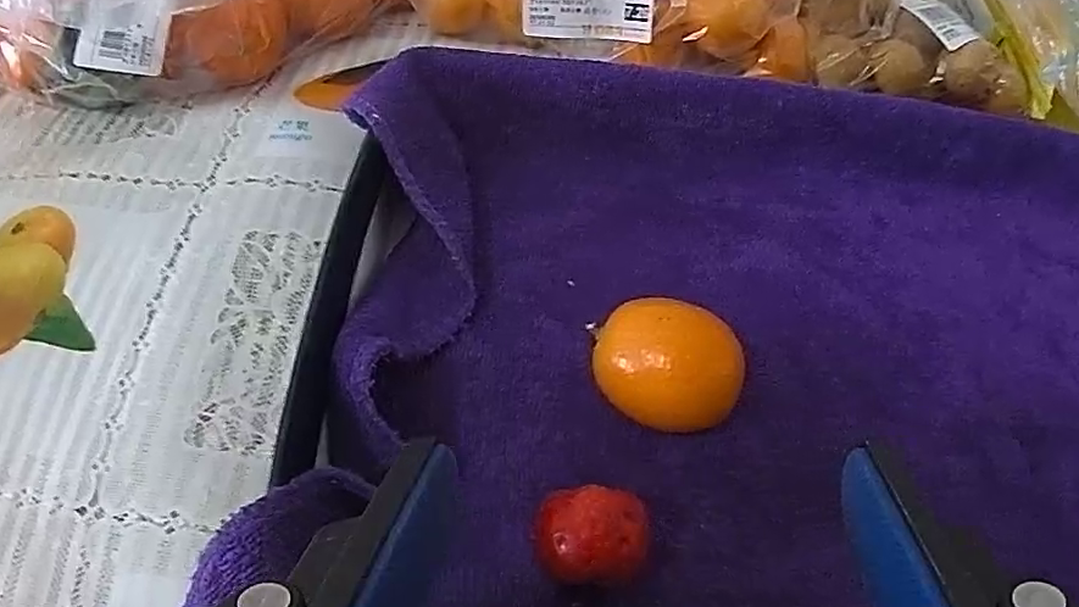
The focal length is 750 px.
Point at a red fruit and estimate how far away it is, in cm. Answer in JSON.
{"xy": [591, 533], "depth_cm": 14.0}
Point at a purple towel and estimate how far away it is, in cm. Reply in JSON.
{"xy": [1073, 346], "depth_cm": 22.9}
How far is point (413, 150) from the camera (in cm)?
20.7
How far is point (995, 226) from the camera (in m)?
0.267
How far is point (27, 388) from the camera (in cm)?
15.7
